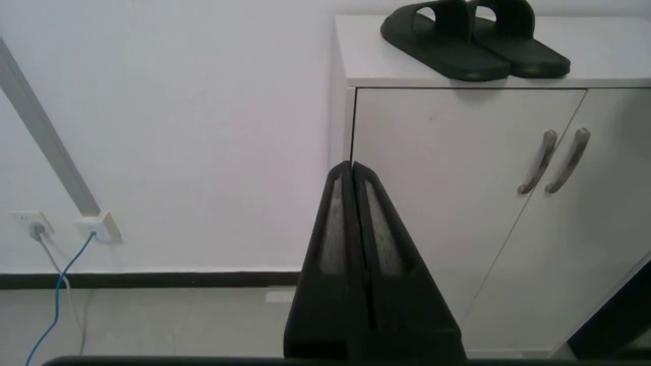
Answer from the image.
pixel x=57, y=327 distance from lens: 0.82 m
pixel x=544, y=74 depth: 0.30 m
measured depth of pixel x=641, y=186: 0.40 m
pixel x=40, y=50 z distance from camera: 0.52 m
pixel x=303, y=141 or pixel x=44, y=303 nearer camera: Pixel x=303, y=141
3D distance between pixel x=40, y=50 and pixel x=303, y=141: 0.45 m
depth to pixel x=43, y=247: 0.80 m
